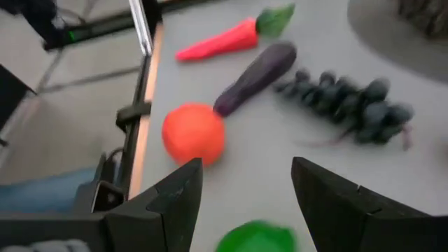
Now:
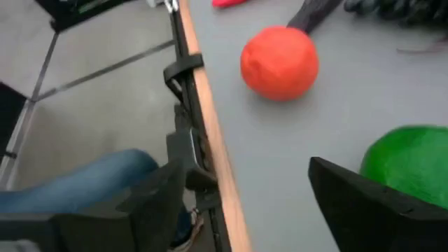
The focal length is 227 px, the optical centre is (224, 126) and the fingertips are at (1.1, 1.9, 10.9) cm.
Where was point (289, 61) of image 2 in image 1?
[191, 139]
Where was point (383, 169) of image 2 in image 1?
out of view
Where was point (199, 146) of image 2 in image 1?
[106, 197]
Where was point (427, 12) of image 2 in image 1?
[328, 110]
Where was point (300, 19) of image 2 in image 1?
[230, 94]
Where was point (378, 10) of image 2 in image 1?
[300, 96]
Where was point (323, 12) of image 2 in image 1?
[251, 89]
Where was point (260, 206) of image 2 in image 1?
out of view
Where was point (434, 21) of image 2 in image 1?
[334, 118]
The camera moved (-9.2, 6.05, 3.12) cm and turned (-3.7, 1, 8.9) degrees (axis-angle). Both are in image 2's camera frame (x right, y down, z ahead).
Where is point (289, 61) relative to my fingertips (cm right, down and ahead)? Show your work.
Match in image 1: (191, 139)
Lens distortion: small
Corrected for the turn = (191, 139) rotated by (3.7, -1, -8.9) degrees = (188, 130)
Parallax in x = 188 - 289 = -101 px
Pixels from centre = 188 - 224 = -36 px
Depth = (focal length * move right - pixels from centre * move ahead) / parallax = (227 * (-9.2) - (-36) * 3.12) / (-101) = (-2088.4 - (-112.32)) / (-101) = -1976.08 / (-101) = 19.6 cm
Right of the camera = (x - centre x) * depth / focal length = (289 - 224) * 19.6 / 227 = 5.6 cm
Down from the camera = (y - centre y) * depth / focal length = (61 - 126) * 19.6 / 227 = -5.6 cm
Offset = (right, down, depth) - fingertips = (5.6, -5.6, 19.6) - (1.1, 1.9, 10.9) = (4.5, -7.5, 8.7) cm
Between the fingers? no
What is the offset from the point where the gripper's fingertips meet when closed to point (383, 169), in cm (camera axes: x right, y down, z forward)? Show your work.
Match in image 1: out of view, so can't triangulate
Depth ~ 13.8 cm
Right of the camera = (x - centre x) * depth / focal length = (383 - 224) * 13.8 / 227 = 9.7 cm
Down from the camera = (y - centre y) * depth / focal length = (169 - 126) * 13.8 / 227 = 2.6 cm
Offset = (right, down, depth) - fingertips = (9.7, 2.6, 13.8) - (1.1, 1.9, 10.9) = (8.6, 0.7, 2.9) cm
Between the fingers? no
